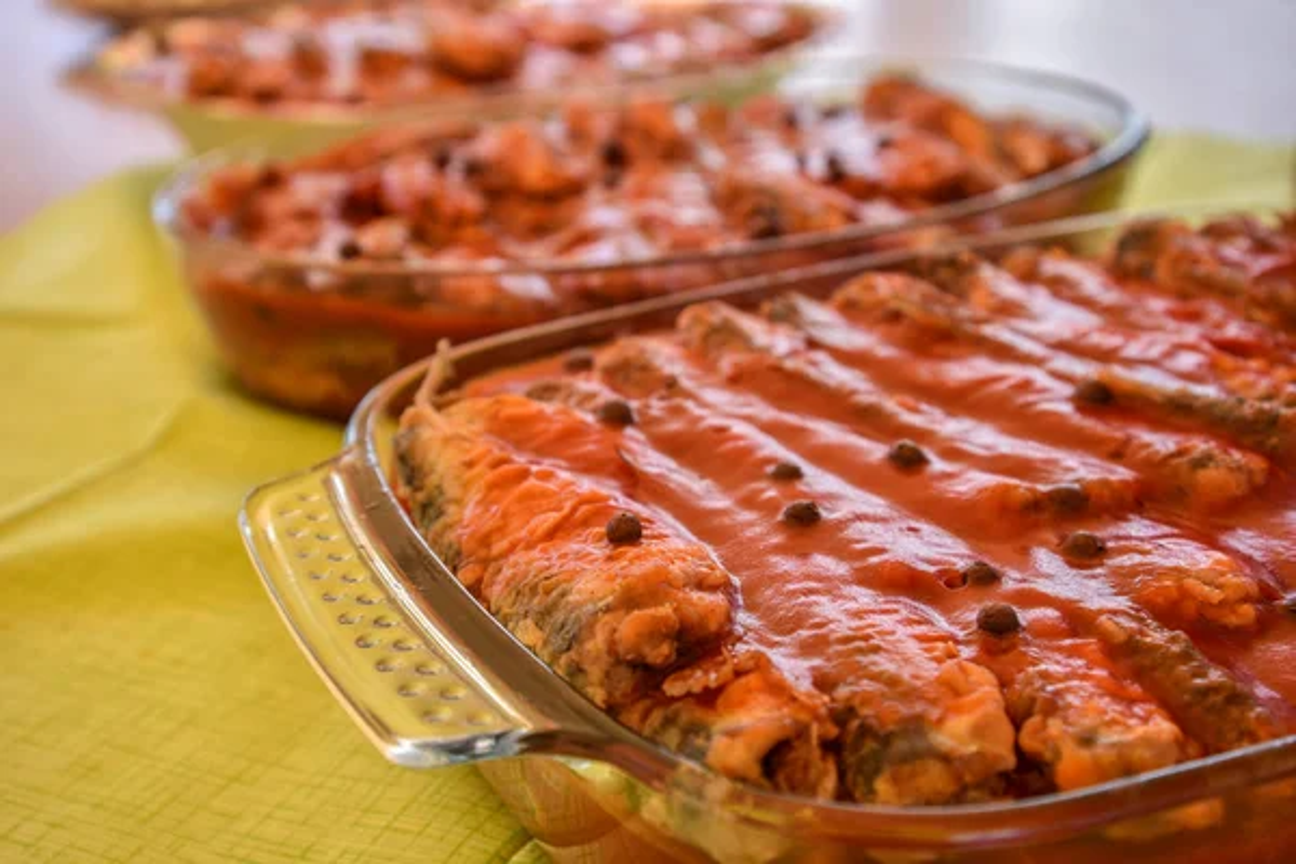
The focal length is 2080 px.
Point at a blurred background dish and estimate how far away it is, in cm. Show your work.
Location: (614, 206)
Opposite edges: (191, 284), (1141, 119)
Span in pixels = √((1141 − 191)² + (284 − 119)²) = 964 px
Actual span ≈ 30.0 cm
Depth = focal length × actual span ÷ span in pixels = 2080 × 30.0 ÷ 964 = 64.7 cm
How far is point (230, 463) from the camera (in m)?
0.595
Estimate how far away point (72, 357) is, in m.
0.680
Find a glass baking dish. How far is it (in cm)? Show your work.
Location: (433, 301)
Opposite edges: (217, 335), (1141, 128)
Span in pixels = √((1141 − 217)² + (335 − 128)²) = 947 px
Actual span ≈ 27.2 cm
Depth = focal length × actual span ÷ span in pixels = 2080 × 27.2 ÷ 947 = 59.7 cm
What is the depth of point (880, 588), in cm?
41.7
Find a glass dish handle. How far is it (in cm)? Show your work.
Location: (368, 631)
Opposite edges: (255, 491), (467, 761)
Span in pixels = √((467 − 255)² + (761 − 491)²) = 343 px
Actual span ≈ 6.7 cm
Depth = focal length × actual span ÷ span in pixels = 2080 × 6.7 ÷ 343 = 40.6 cm
